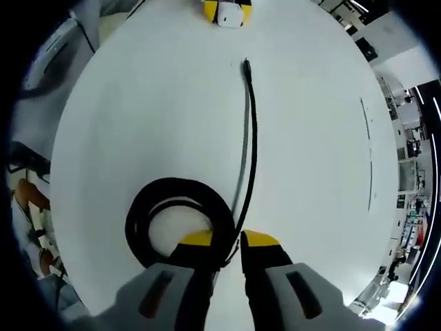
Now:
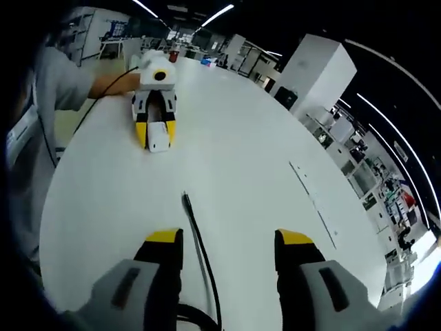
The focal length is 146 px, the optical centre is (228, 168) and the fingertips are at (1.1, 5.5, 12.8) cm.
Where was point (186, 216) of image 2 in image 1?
[242, 81]
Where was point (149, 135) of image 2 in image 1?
[220, 9]
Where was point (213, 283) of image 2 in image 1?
[253, 165]
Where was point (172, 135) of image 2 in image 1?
[247, 15]
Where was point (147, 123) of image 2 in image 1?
[219, 2]
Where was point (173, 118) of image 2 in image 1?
[249, 4]
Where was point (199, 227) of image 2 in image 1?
[255, 95]
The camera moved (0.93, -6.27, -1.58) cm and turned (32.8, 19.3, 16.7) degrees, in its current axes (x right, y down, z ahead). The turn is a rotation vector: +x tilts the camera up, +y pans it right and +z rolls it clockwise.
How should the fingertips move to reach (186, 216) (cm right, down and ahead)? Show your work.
In image 1: (242, 81)
Lens distortion: too large to triangulate
Estimated depth ≈ 18.7 cm
Right of the camera ≈ -5.8 cm
Down from the camera ≈ 6.5 cm
From the fingertips = (right, down, depth) - fingertips = (-5.8, 6.5, 18.7) - (1.1, 5.5, 12.8) = (-6.9, 1.0, 5.9) cm
Would closing now pinch that exact spot? no
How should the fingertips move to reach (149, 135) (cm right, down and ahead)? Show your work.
In image 1: (220, 9)
Lens distortion: too large to triangulate
Estimated depth ≈ 22.2 cm
Right of the camera ≈ -13.7 cm
Down from the camera ≈ -5.7 cm
From the fingertips = (right, down, depth) - fingertips = (-13.7, -5.7, 22.2) - (1.1, 5.5, 12.8) = (-14.8, -11.2, 9.4) cm
Would closing now pinch that exact spot? no
